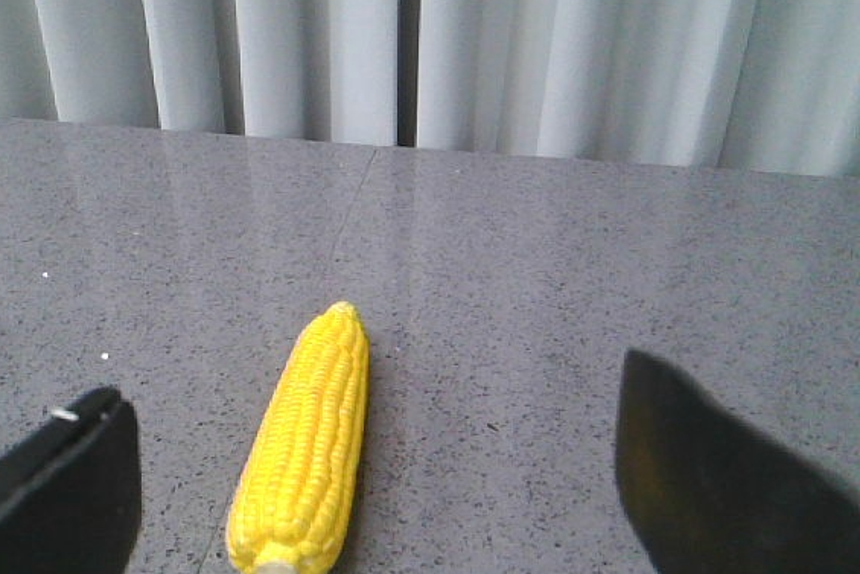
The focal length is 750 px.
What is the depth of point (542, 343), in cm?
46.5
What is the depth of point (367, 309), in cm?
49.6
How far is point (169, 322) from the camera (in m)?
0.48
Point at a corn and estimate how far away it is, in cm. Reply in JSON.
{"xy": [305, 448], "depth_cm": 32.6}
